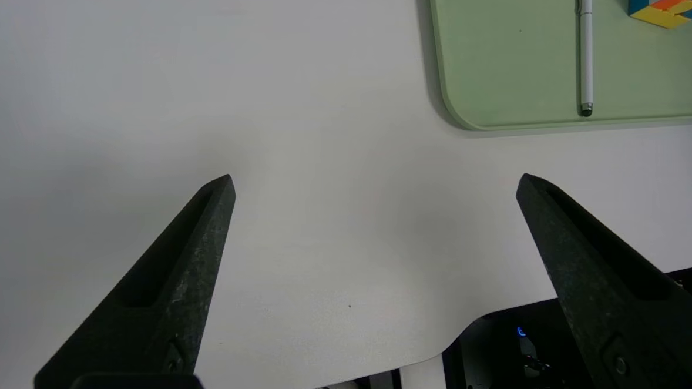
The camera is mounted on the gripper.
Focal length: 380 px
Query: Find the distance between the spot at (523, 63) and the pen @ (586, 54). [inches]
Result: 2.6 inches
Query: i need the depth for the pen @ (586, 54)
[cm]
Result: 33.3 centimeters
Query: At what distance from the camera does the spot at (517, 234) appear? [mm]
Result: 308 millimeters
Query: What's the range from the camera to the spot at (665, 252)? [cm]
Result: 34.9 centimeters
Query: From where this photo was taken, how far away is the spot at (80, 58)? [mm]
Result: 232 millimeters
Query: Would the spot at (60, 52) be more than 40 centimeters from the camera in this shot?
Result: No
